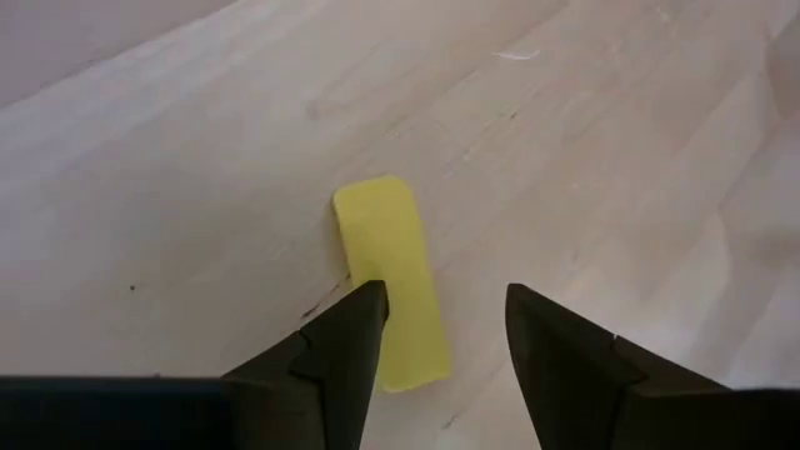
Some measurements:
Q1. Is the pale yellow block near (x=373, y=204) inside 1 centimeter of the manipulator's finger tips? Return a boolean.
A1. False

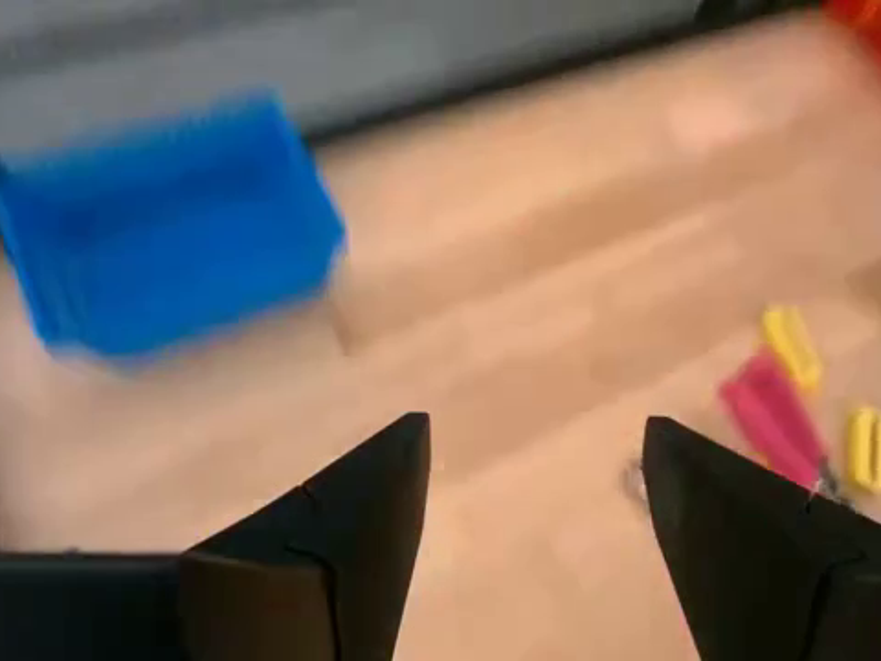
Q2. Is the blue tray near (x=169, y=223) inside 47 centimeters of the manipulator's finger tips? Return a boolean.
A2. True

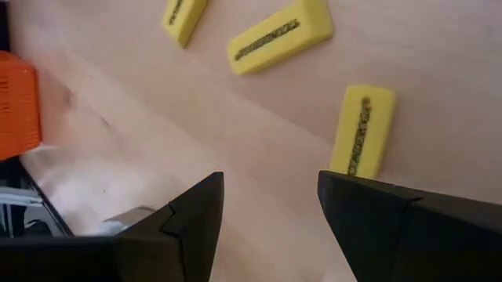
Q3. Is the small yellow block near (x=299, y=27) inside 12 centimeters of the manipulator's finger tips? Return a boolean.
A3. True

